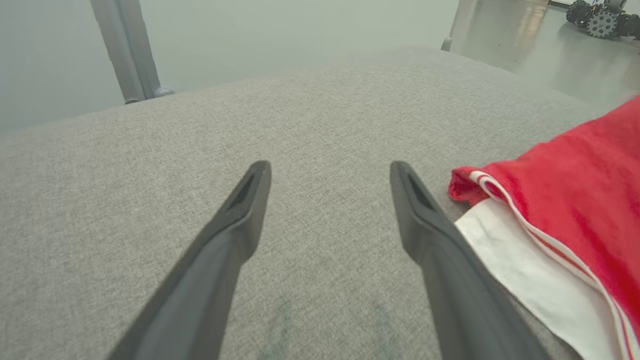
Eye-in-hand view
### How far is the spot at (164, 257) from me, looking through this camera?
16.4 cm

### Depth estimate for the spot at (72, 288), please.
14.8 cm

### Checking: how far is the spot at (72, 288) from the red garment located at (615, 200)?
32.7 cm

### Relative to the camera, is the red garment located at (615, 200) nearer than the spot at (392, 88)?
yes

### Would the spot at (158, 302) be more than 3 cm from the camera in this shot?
yes

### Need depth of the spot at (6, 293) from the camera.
14.2 cm

